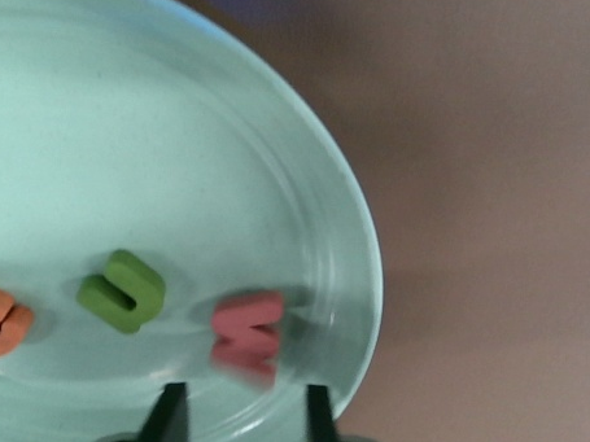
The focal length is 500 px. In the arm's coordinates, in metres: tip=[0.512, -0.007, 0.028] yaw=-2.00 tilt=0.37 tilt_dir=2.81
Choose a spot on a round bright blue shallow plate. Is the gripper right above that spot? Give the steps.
Round bright blue shallow plate: pixel (61, 118)
Going straight down, the gripper lands at: (249, 369)
Gap right in the picture ≈ -0.049 m
Gap up in the picture ≈ 0.093 m
Picture right, in the arm's axes = (cos(yaw), sin(yaw)) = (cos(-2.00), sin(-2.00)) = (-0.416, -0.909)
Picture up, in the arm's axes = (-sin(yaw), cos(yaw)) = (0.909, -0.416)
Move = gap right × picture right + gap up × picture up = -0.049 × (-0.416, -0.909) + 0.093 × (0.909, -0.416) = (0.105, 0.006) m
Target = tip + move = (0.512, -0.007) + (0.105, 0.006) = (0.617, -0.001) m
Distance to move = √(0.105² + 0.006²) = 0.105 m
Lined up (within 0.02 m)? 0.105 ≥ 0.02, so no
